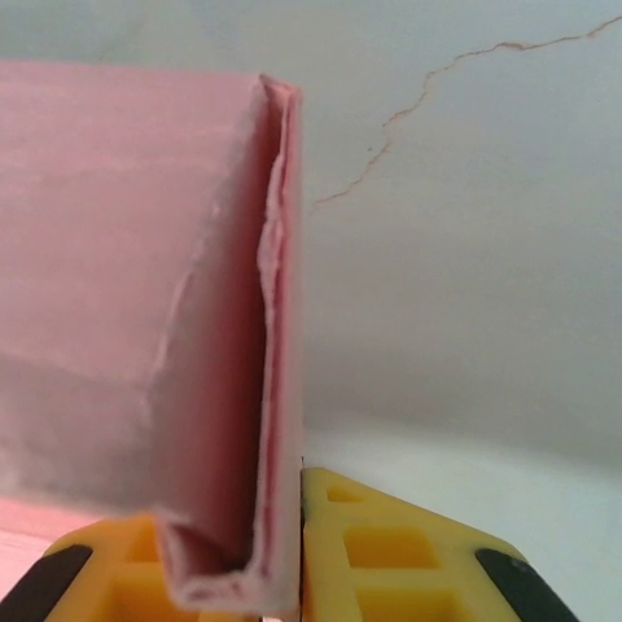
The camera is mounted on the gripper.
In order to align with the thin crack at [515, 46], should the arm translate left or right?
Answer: right
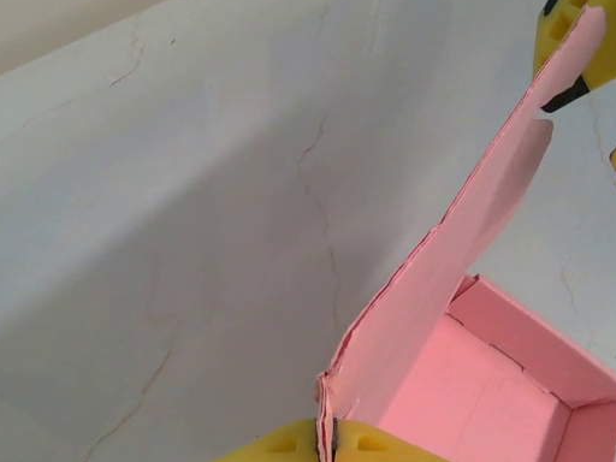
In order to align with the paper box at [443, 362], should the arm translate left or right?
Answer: right
